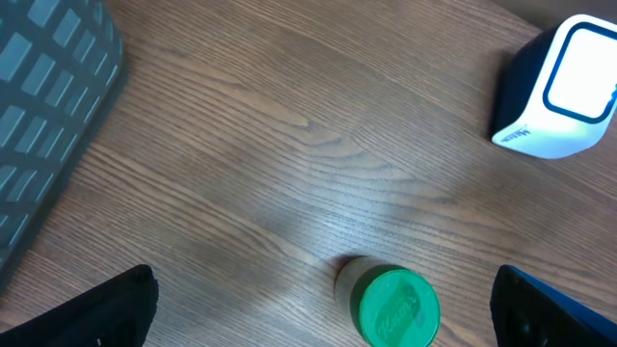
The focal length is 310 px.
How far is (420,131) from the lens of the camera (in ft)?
1.156

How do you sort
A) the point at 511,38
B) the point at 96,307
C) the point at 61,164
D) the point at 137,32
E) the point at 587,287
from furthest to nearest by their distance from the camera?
the point at 511,38
the point at 587,287
the point at 137,32
the point at 61,164
the point at 96,307

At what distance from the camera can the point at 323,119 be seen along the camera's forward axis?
33.9 cm

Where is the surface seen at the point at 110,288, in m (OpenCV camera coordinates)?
(-0.049, 0.028, 0.076)

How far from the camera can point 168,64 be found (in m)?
0.324

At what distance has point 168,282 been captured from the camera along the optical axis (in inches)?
11.54

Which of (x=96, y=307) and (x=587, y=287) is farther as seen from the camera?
(x=587, y=287)

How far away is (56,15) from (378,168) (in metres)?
0.287

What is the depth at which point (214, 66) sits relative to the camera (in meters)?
0.330

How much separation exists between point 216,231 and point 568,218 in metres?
0.397

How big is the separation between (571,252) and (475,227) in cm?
12.2

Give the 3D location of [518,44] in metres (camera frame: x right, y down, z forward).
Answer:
(0.260, -0.162, 0.388)

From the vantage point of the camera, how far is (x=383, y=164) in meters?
0.340

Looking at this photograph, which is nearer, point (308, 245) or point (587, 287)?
point (308, 245)

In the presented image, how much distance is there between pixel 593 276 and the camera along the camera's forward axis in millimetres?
356

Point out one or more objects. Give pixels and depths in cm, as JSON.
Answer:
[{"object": "green lid", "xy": [397, 307], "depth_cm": 23.5}]

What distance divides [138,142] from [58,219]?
0.327ft

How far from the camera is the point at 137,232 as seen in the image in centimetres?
29.6
